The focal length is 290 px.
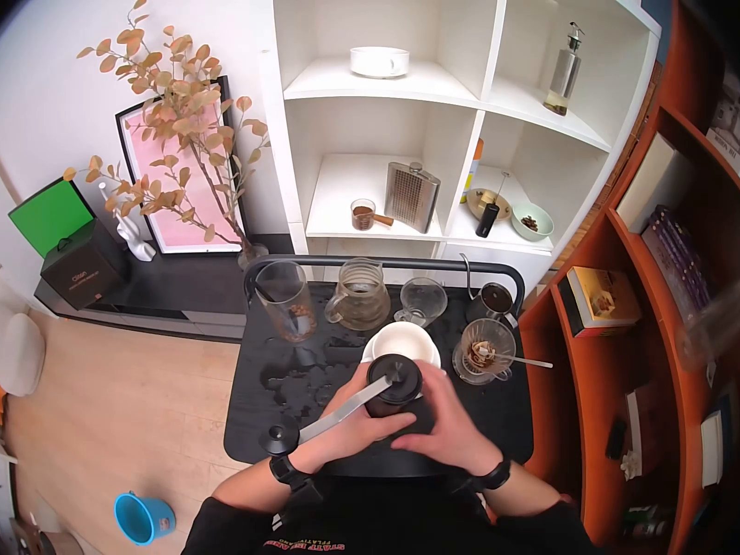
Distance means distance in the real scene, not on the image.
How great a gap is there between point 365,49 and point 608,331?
953 millimetres

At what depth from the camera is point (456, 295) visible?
1.983 ft

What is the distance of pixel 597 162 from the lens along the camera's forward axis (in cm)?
48.0

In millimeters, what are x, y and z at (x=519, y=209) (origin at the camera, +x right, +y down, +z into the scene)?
(420, -195, 707)

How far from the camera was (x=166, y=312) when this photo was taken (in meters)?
1.067

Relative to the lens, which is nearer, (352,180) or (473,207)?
(473,207)

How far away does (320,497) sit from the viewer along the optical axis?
0.249 metres

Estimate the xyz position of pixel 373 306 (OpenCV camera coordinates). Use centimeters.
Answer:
(0.7, 5.5, 54.9)

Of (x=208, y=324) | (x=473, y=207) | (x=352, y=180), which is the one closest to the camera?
(x=473, y=207)

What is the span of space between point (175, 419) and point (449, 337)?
1351mm

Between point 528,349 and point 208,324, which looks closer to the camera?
point 528,349

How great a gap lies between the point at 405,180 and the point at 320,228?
23.9cm

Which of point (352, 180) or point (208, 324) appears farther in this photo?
point (208, 324)

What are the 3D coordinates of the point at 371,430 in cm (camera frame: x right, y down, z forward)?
(0.3, 15.9, 26.7)

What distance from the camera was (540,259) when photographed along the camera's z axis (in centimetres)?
73.1

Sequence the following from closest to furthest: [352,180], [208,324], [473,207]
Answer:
1. [473,207]
2. [352,180]
3. [208,324]

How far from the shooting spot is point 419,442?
0.871 feet

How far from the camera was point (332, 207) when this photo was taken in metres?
0.751

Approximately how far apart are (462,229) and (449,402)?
524mm

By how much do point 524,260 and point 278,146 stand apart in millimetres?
697

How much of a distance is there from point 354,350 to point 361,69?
541 millimetres

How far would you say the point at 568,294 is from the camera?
690mm

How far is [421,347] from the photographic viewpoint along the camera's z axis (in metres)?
0.458
